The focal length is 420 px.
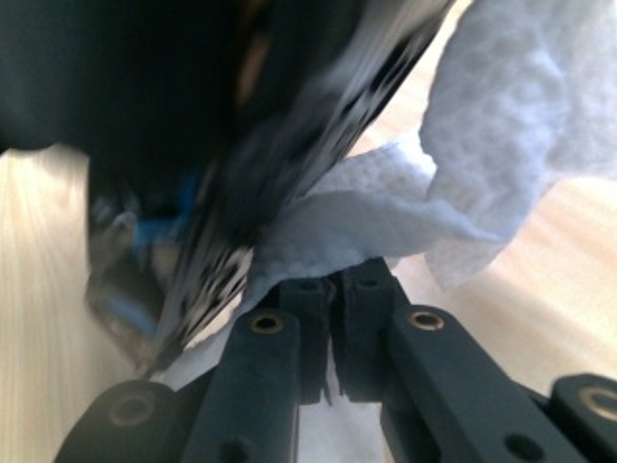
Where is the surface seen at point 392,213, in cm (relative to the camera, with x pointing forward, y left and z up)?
(9.6, -1.9, 0.4)

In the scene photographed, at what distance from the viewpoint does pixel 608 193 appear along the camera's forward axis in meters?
0.18

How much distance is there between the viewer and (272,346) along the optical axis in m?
0.06

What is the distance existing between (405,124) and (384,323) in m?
0.20

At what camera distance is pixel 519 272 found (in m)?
0.17

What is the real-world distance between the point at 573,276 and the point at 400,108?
0.492ft

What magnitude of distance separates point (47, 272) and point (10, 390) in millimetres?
78

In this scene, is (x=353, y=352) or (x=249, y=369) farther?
(x=353, y=352)

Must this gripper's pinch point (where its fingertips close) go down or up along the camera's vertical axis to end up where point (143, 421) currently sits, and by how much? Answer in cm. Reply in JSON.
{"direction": "down", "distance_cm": 1.7}

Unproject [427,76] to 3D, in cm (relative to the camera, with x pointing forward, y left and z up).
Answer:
(28.9, -8.0, 10.5)

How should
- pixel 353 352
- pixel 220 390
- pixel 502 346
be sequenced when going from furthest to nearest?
1. pixel 502 346
2. pixel 353 352
3. pixel 220 390

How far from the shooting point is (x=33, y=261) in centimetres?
25.8

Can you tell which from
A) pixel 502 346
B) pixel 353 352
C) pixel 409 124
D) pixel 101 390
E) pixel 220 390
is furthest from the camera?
pixel 409 124

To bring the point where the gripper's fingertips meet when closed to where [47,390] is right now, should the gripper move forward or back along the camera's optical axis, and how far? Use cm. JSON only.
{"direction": "forward", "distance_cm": 7.0}

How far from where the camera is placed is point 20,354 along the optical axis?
204 millimetres

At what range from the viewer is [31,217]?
0.987 ft

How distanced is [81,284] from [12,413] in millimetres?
73

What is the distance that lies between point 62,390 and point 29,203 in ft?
0.65

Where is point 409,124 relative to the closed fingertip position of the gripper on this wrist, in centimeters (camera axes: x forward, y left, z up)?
(14.2, -5.8, 7.0)

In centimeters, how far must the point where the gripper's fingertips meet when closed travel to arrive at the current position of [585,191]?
13.9

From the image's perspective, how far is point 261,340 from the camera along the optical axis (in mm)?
64

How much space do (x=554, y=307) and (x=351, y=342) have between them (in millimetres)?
110

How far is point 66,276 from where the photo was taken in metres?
0.24

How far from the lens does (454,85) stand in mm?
86

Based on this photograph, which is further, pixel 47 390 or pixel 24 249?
pixel 24 249

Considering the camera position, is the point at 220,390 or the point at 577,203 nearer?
the point at 220,390

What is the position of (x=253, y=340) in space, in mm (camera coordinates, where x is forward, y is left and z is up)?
(64, 9, -17)
